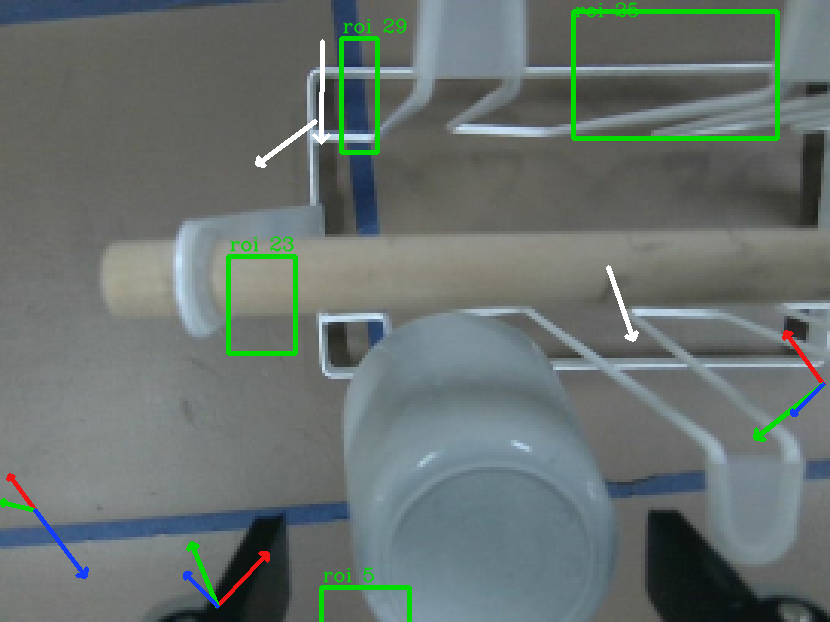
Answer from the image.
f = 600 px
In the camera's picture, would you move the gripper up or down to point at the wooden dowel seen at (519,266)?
Up.

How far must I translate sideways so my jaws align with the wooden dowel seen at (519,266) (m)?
0.005 m right.

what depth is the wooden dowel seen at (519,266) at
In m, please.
0.099 m.

